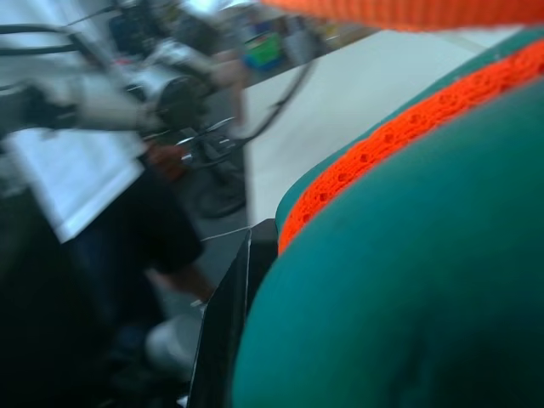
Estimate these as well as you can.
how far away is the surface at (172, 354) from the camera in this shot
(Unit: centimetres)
44.0 centimeters.
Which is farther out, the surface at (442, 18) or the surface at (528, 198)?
The surface at (442, 18).
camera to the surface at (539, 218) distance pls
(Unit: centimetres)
4.9 centimeters.
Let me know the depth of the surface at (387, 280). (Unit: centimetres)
5.5 centimeters.
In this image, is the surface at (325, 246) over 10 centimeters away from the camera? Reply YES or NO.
NO.
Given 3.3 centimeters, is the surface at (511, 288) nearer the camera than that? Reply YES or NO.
NO.
